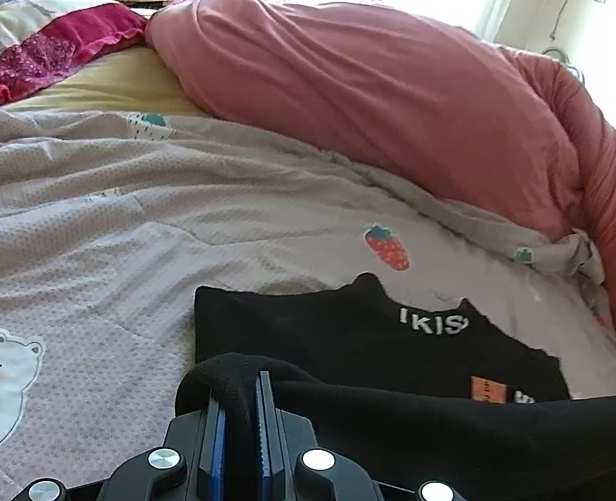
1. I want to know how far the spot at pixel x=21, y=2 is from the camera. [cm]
That's 53.2cm.
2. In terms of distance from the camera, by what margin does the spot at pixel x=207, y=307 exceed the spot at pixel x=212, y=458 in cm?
By about 17.2cm.
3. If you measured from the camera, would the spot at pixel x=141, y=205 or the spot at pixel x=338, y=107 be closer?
Going with the spot at pixel x=141, y=205.
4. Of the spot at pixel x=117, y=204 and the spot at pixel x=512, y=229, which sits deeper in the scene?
The spot at pixel x=512, y=229 sits farther back.
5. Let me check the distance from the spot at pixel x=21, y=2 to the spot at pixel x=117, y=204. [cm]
71.4cm
